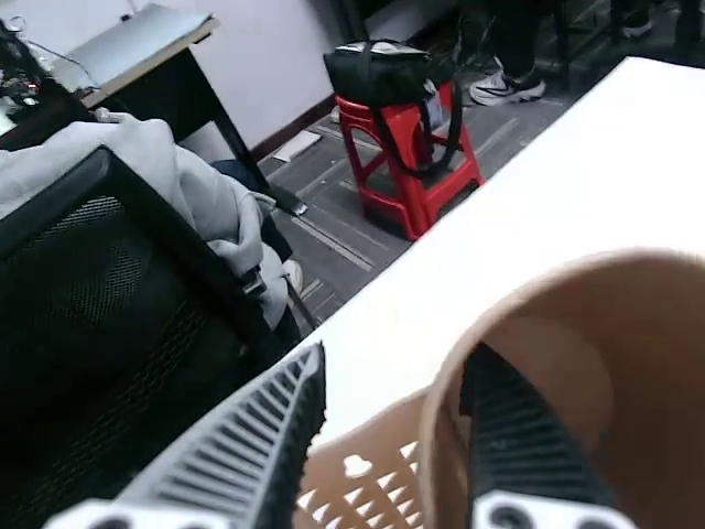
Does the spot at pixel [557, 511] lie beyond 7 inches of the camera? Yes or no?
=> No.
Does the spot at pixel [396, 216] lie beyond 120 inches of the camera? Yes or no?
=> No.
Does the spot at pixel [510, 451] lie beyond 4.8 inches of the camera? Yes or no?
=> No.
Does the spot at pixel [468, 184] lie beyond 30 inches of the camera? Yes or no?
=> Yes.
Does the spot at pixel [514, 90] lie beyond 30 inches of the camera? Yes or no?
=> Yes.
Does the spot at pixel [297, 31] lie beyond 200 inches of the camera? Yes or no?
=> No.
